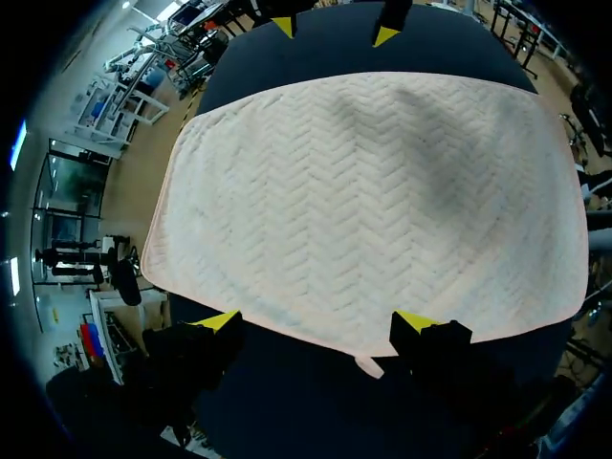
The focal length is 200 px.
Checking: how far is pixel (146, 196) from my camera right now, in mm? About 1499 millimetres.
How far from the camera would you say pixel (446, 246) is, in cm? About 16.2 centimetres.
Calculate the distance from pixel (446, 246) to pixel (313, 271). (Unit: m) About 0.132 metres.
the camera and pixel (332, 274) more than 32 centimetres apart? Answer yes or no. No.
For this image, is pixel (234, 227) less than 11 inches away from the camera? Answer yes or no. Yes.
